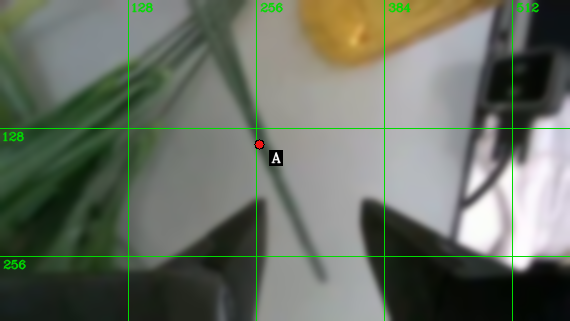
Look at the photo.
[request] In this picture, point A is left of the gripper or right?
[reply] That's left.
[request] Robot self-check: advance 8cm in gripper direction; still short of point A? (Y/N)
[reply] N
